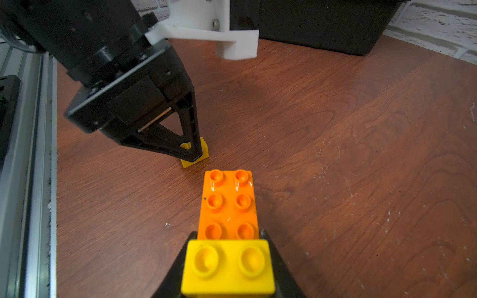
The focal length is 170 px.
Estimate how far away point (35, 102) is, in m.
0.27
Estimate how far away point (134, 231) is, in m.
0.14
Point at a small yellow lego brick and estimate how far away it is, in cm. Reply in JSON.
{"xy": [227, 267], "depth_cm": 6.2}
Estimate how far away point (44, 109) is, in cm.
25.3
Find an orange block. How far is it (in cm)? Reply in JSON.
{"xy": [227, 220], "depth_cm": 8.5}
